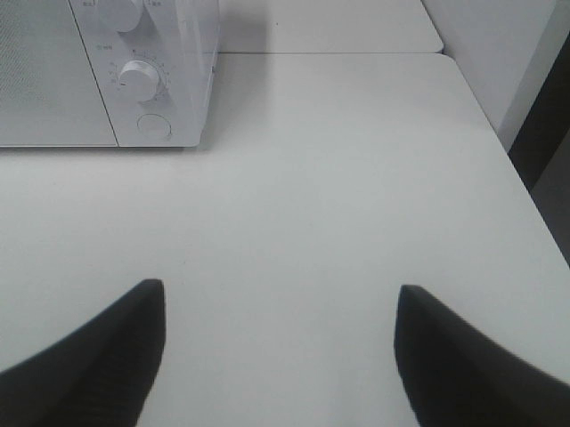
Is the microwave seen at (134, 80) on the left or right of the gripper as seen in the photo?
left
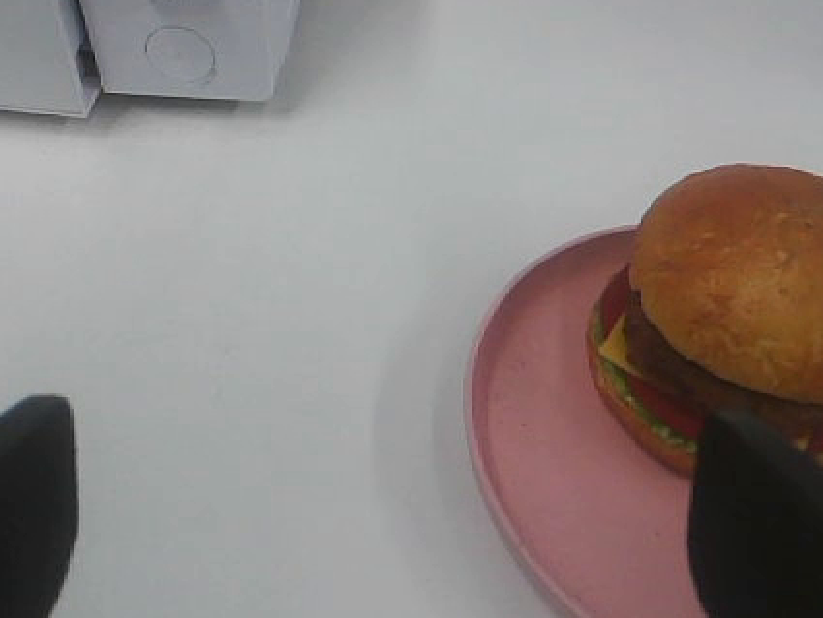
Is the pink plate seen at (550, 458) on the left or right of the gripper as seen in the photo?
right
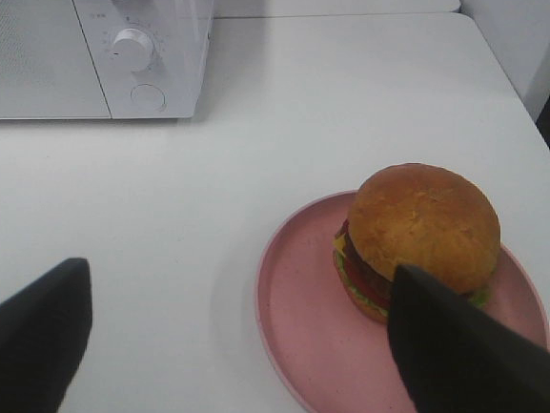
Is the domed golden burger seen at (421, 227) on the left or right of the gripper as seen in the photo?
right
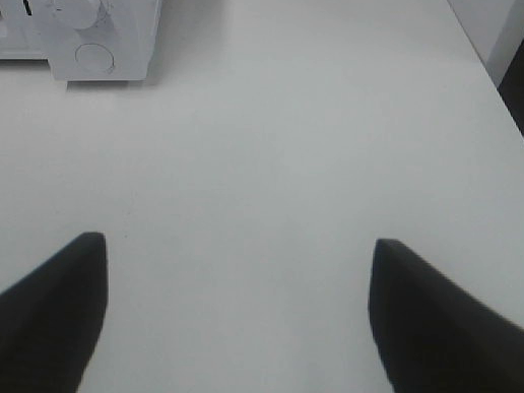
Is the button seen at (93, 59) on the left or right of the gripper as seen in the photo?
left
